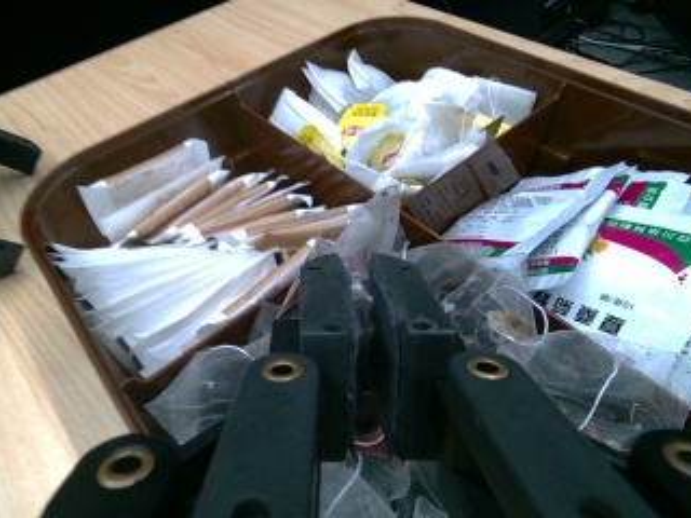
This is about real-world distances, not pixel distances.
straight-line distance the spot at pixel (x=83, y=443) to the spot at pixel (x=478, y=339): 165 millimetres
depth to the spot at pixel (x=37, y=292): 242 millimetres
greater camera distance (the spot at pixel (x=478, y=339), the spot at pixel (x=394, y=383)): the spot at pixel (x=478, y=339)
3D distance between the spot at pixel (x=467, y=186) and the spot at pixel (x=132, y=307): 160 millimetres
